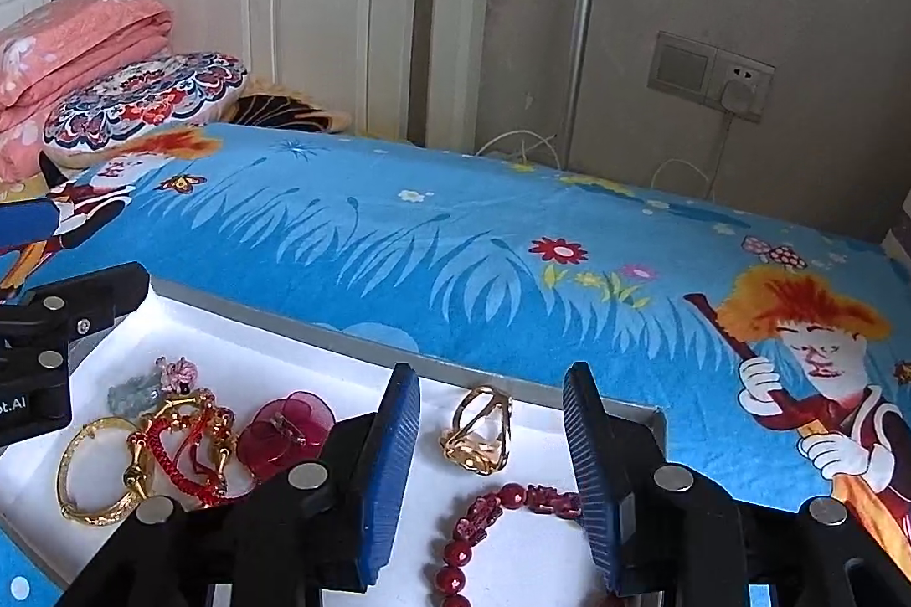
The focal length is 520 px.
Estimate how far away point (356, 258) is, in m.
0.34
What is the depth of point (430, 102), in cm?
79.3
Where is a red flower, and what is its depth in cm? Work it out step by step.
Location: (556, 250)
Edge pixels: (532, 244), (587, 257)
Size in the image = sqrt((587 - 532)^2 + (257 - 244)^2) = 57 px
Physical size: about 4.0 cm
Distance from the camera = focal length * physical size / size in the image = 520 * 4.0 / 57 = 36.5 cm
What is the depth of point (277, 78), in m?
0.93
